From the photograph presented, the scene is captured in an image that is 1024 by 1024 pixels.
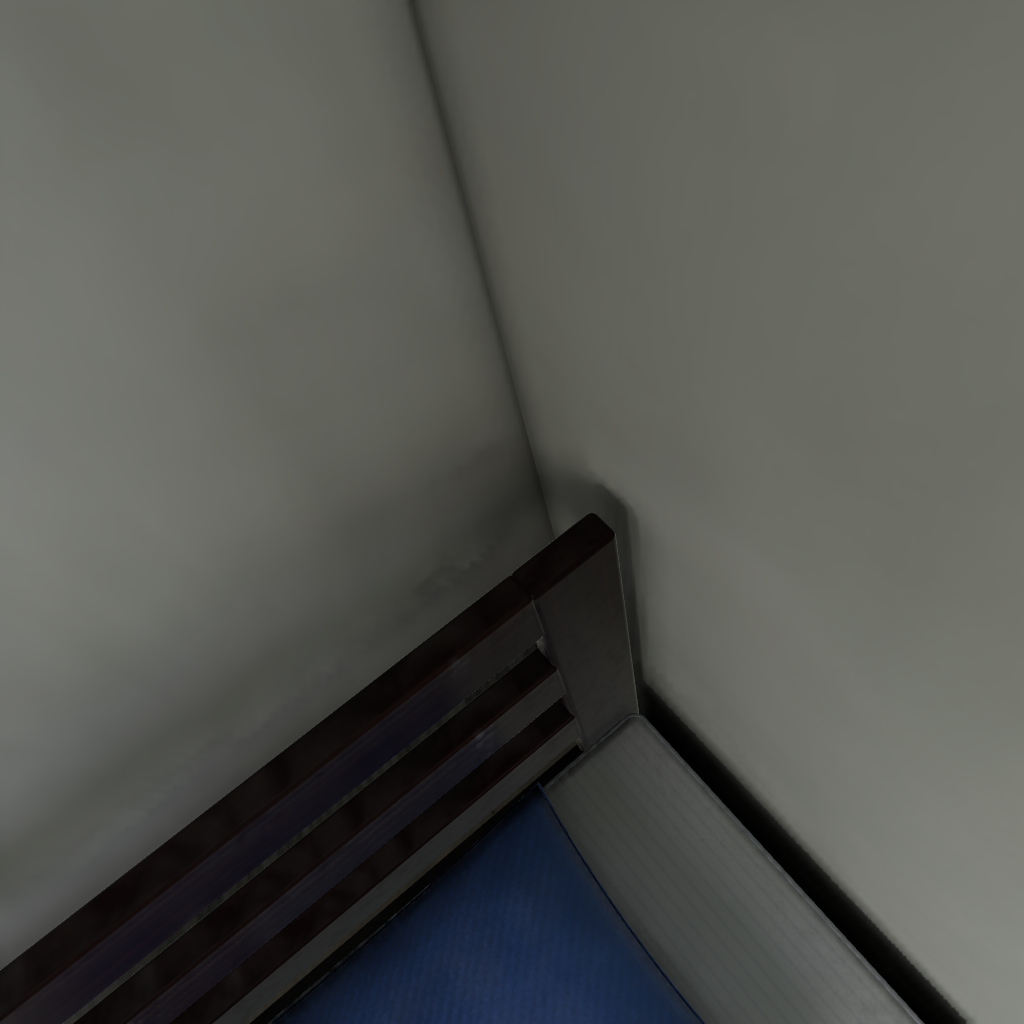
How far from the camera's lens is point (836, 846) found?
0.772 meters

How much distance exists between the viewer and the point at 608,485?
66.2 centimetres

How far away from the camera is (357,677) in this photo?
0.864 m

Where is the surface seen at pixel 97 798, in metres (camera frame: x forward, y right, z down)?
(0.712, -0.390, 0.269)

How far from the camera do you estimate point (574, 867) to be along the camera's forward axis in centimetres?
81.4

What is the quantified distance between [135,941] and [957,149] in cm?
68.8

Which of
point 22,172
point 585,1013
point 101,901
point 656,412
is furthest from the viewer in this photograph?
point 585,1013

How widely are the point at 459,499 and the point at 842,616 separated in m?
0.404

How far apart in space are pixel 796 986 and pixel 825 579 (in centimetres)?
58.6

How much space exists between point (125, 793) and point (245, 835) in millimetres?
242

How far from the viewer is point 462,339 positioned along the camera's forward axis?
2.050ft

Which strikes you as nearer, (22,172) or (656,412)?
(22,172)

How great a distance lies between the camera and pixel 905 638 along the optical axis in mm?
419

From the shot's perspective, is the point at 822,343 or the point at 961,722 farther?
the point at 961,722

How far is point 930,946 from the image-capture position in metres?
0.722

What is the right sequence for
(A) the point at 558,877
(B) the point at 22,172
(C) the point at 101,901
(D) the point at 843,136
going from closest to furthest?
(D) the point at 843,136 < (B) the point at 22,172 < (C) the point at 101,901 < (A) the point at 558,877

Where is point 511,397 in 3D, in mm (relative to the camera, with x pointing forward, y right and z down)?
(713, 0, -108)

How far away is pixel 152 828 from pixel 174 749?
13.2 centimetres

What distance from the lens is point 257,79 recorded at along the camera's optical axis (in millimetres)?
406

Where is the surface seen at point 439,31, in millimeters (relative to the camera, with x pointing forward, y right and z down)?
(426, -41, -270)

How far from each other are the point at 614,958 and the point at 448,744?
27.3 cm

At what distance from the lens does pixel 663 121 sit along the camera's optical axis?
12.69 inches

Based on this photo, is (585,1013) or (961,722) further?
(585,1013)
